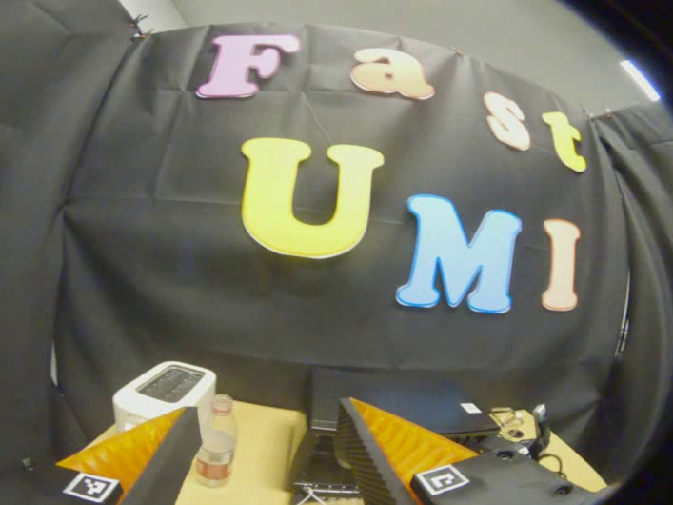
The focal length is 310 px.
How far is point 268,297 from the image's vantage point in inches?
28.17

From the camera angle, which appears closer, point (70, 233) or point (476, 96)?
point (70, 233)

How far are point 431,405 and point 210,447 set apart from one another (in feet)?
1.282

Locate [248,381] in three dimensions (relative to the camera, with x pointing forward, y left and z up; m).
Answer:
(0.724, 0.220, -0.394)

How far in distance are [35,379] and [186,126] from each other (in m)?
0.918

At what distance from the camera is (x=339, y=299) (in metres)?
0.736

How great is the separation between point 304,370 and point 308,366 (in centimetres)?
1.8

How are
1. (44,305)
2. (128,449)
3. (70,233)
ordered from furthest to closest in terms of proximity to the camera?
(70,233)
(44,305)
(128,449)

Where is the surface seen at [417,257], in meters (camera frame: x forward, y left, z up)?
(0.760, -0.208, -0.012)

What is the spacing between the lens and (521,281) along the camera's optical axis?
2.542 ft

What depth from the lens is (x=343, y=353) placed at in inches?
29.18

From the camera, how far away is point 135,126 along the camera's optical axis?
0.670 m

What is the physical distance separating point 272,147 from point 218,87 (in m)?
0.315

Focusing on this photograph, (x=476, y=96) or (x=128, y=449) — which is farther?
(x=476, y=96)

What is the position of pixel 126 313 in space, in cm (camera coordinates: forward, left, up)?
(66.6, 56.4, -18.7)

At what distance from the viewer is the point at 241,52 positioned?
76.8 centimetres

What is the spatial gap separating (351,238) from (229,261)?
30.3 centimetres

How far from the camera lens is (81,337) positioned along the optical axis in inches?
23.94

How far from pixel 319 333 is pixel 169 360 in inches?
16.73

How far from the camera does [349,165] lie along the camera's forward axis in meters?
0.762

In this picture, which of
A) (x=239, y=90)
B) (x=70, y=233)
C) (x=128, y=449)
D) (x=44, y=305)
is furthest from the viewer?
(x=239, y=90)

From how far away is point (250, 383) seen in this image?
725mm

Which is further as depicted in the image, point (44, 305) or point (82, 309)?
point (82, 309)
